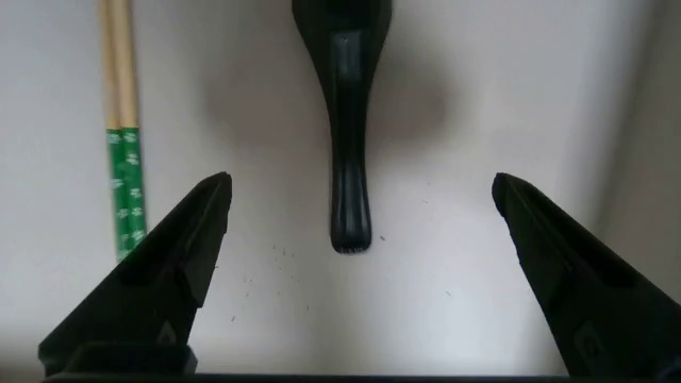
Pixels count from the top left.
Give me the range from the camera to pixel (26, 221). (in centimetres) Pixel (26, 221) sits about 18.7 centimetres away.
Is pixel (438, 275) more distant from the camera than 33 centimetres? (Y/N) N
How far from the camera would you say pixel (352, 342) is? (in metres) Estimated at 0.218 metres.
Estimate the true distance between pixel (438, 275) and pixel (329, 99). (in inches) Close to 4.6 inches.
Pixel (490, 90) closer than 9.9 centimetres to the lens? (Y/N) N
